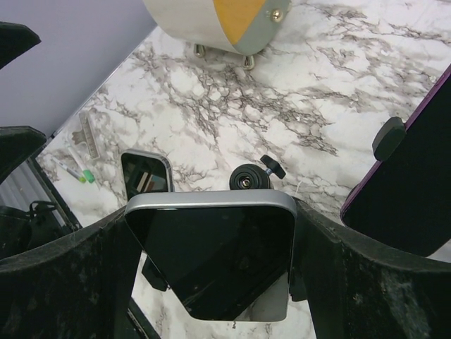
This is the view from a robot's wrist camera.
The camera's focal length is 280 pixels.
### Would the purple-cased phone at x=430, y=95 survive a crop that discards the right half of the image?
No.

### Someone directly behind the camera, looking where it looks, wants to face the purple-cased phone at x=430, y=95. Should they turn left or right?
Right.

